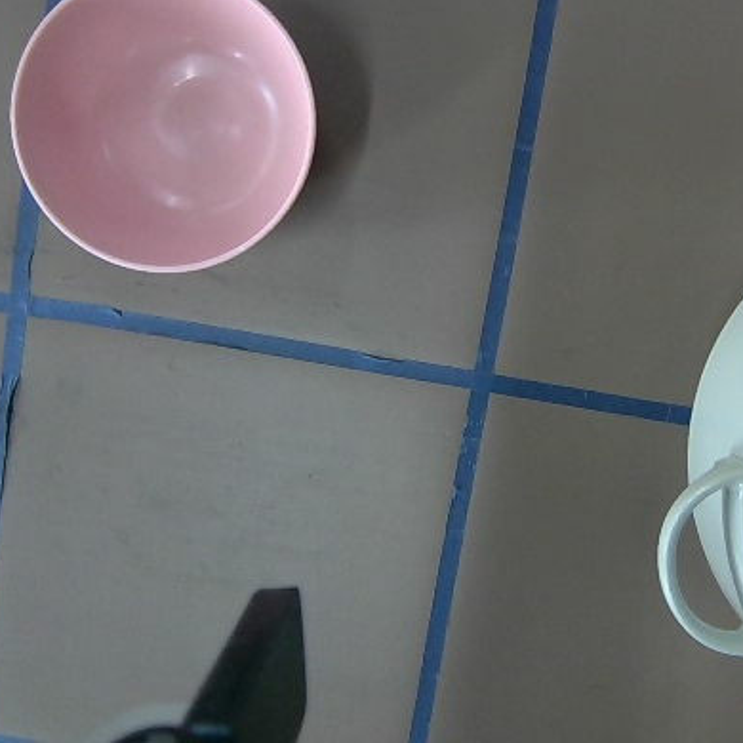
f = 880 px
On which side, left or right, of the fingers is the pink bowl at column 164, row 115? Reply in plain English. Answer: Left.
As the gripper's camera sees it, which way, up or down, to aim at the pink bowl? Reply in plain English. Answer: Shift up.
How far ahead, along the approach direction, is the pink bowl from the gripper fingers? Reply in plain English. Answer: Approx. 28.7 centimeters.
